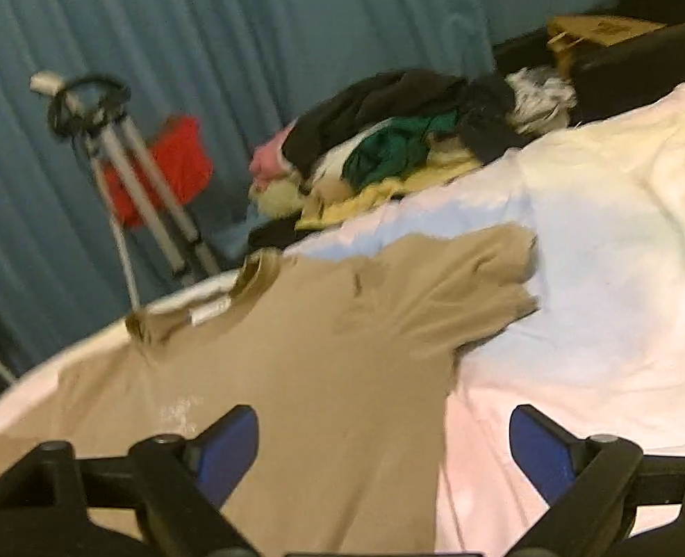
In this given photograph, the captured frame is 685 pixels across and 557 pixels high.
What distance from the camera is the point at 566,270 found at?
0.414 m

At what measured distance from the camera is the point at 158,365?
0.565m

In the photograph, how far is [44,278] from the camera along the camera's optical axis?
1.766 metres

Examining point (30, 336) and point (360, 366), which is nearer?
point (360, 366)

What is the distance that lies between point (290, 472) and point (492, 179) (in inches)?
16.85

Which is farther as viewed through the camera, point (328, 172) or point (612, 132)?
point (328, 172)

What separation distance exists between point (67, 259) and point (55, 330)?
0.311m

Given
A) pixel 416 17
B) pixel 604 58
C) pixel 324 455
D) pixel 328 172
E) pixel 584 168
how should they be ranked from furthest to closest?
pixel 416 17, pixel 328 172, pixel 604 58, pixel 584 168, pixel 324 455

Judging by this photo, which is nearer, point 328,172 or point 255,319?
point 255,319

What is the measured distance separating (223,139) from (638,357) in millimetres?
1533

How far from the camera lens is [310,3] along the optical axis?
149.6 centimetres

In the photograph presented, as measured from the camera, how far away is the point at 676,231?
38.0 centimetres

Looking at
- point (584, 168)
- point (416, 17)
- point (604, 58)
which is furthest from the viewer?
point (416, 17)

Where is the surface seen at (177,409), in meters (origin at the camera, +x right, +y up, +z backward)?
(-0.163, -0.125, -0.476)

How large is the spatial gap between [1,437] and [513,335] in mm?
603

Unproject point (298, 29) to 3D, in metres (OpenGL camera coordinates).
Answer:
(-0.153, 0.799, -1.523)

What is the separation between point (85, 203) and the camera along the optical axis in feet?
5.553

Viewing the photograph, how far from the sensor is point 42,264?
174.7 centimetres

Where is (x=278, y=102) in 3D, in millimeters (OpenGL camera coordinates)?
(-215, 577, -1623)

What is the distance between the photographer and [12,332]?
1.816 metres

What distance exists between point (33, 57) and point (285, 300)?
5.271 ft

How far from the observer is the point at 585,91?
3.284 feet

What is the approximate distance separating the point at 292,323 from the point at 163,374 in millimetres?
171
